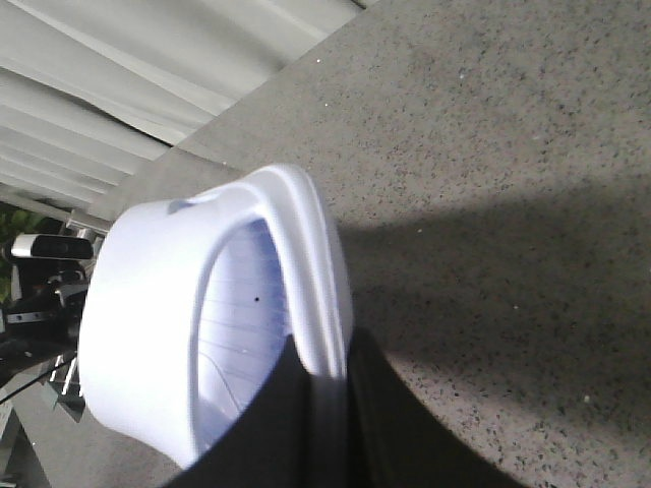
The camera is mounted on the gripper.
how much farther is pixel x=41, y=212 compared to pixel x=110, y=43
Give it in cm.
45.6 centimeters

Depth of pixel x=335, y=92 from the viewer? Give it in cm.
50.8 centimeters

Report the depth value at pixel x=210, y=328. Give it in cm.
16.6 centimeters

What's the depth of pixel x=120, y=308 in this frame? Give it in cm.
13.4 centimeters

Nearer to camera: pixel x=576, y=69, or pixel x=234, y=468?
pixel x=234, y=468

